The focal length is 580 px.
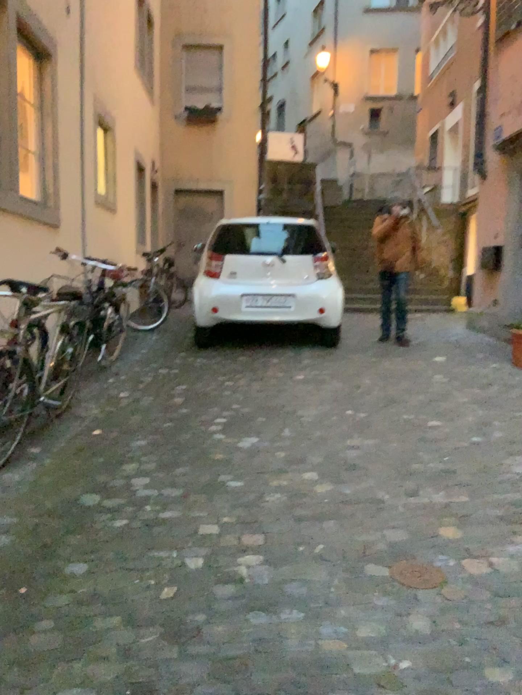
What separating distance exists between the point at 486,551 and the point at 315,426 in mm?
1629

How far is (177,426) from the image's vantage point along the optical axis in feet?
12.6

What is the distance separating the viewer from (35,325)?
358cm

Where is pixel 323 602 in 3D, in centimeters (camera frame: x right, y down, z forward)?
(22, 90, 198)

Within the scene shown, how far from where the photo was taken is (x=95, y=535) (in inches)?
96.2

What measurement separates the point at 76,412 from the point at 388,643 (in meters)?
2.86

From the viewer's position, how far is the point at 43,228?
14.7 feet

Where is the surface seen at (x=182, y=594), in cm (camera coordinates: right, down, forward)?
(-27, 89, 203)

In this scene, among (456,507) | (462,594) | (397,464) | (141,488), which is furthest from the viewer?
(397,464)

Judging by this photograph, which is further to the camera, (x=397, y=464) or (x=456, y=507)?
(x=397, y=464)

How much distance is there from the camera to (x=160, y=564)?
7.27 feet

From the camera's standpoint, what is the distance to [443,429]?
12.3ft

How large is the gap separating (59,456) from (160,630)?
5.51 ft

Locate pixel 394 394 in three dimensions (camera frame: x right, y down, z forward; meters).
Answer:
(1.06, 0.42, 4.55)

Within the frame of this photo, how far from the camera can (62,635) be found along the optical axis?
6.00 ft

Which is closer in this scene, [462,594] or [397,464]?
[462,594]

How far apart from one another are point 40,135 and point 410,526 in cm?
375

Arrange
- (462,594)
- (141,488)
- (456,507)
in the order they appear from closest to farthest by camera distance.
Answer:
(462,594), (456,507), (141,488)

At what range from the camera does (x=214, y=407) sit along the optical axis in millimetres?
4230

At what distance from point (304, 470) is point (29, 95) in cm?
323

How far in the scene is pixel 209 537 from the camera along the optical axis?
242 centimetres

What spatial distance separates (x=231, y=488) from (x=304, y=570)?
0.79 meters

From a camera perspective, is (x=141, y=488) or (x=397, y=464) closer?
(x=141, y=488)
